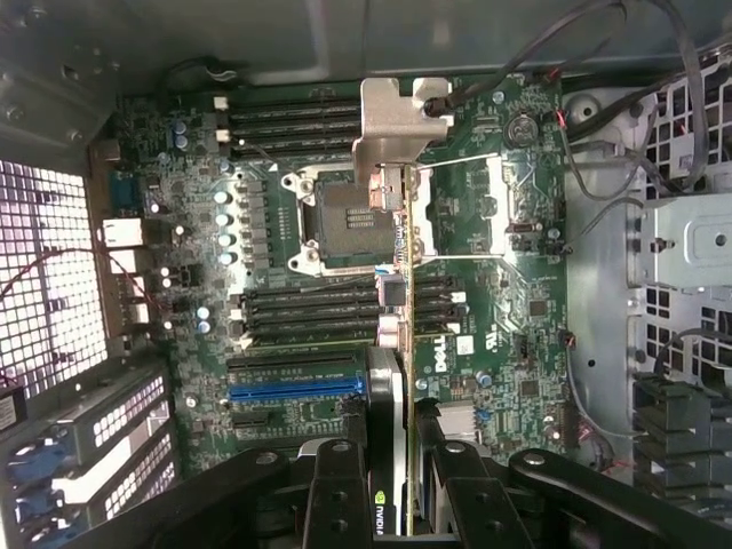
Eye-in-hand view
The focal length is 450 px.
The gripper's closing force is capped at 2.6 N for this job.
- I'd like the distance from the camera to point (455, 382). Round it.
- 32 centimeters
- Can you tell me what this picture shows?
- A robot gripper holds an NVIDIA graphics card above a green Dell motherboard inside an open computer case.
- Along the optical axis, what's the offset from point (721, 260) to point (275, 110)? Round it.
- 6 centimeters
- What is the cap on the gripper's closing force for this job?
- The closing force is capped at 2.6 N.
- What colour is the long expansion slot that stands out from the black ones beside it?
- Blue
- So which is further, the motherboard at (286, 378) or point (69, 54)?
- the motherboard at (286, 378)
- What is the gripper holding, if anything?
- An NVIDIA graphics card
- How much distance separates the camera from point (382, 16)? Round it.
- 22 centimeters
